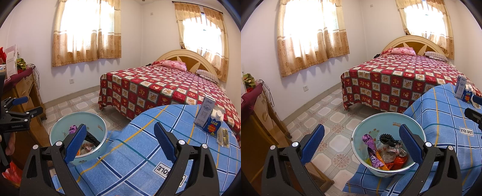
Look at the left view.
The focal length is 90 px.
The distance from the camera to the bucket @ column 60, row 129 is 32 cm.
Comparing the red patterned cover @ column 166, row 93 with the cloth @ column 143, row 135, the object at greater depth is the red patterned cover.
